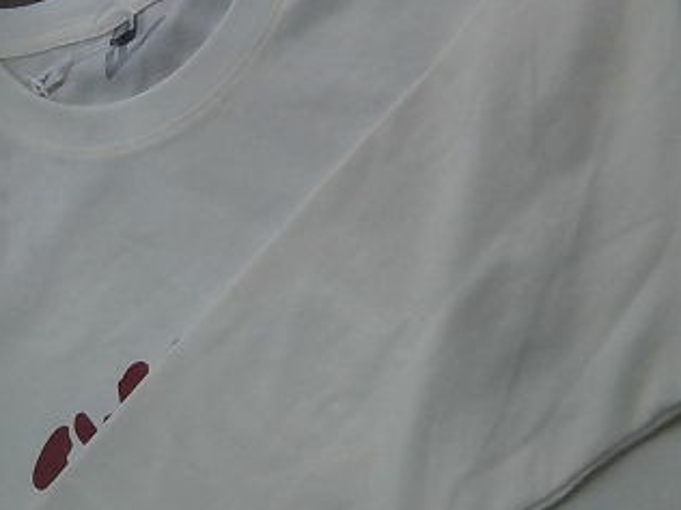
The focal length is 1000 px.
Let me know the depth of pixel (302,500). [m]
0.416 metres
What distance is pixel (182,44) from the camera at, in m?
0.457 metres
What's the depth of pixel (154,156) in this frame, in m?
0.459 metres
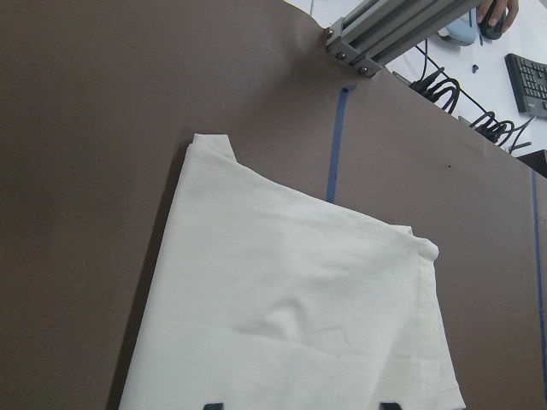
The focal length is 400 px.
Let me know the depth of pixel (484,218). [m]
0.530 metres
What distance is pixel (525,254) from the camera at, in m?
0.569 metres
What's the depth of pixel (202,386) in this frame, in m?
0.280 metres
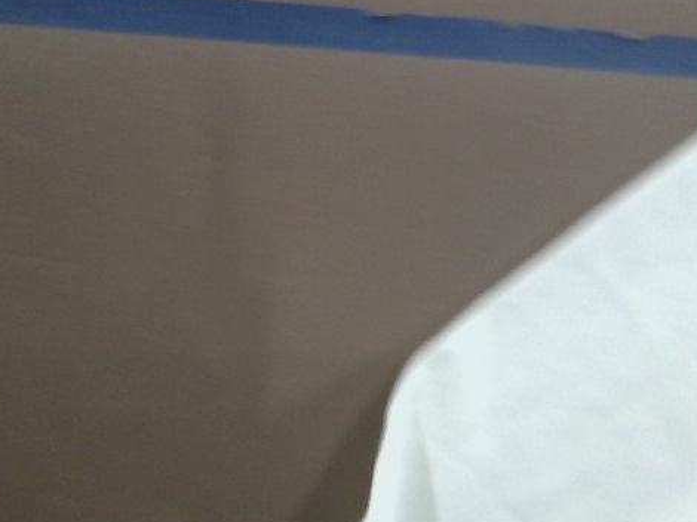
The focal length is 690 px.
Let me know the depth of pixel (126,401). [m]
0.189 metres
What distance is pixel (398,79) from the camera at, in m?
0.195 metres
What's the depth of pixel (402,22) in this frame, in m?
0.194 metres
